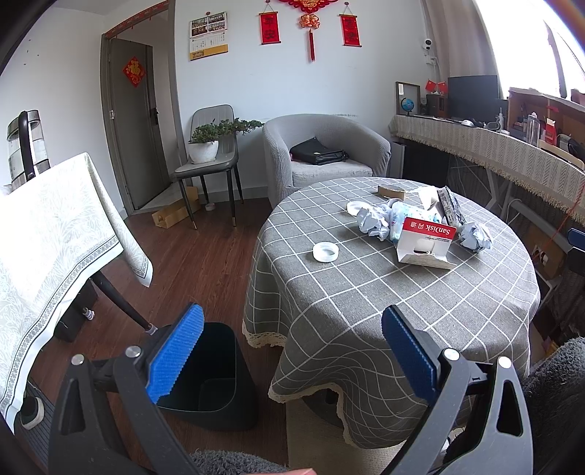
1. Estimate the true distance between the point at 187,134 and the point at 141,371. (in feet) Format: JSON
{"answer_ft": 6.3}
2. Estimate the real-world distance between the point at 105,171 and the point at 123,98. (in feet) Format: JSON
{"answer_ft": 2.7}
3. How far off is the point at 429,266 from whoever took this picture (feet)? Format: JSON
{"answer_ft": 0.8}
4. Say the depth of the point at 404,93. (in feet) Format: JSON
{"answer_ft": 4.5}
